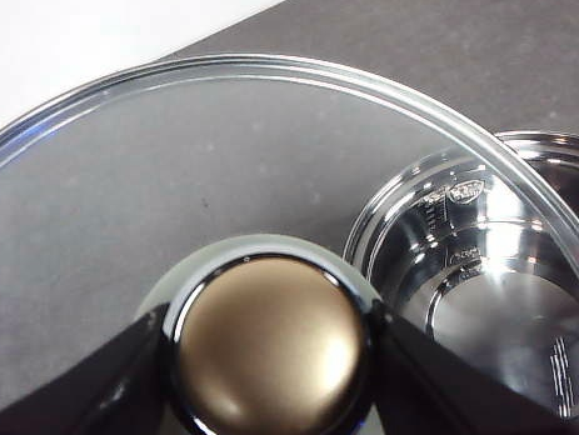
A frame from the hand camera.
**Identify the one closer to the camera: the point at <377, 346> or the point at <30, 311>. Format: JSON**
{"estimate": "point at <377, 346>"}

**Of the two, the point at <359, 278> and the point at <139, 56>, which is closest to the camera? Format: JSON**
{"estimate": "point at <359, 278>"}

**Taking depth into account, what's the distance between the point at <359, 278> and the point at <377, 346>? Measure in millimeters. Format: JSON**
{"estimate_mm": 15}

**Give me the depth of the point at <365, 134>. Measure in millimeters. Format: JSON**
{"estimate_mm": 645}

**Which one is less deep in the scene, the point at <30, 208> or the point at <210, 235>? Format: JSON**
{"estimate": "point at <210, 235>"}

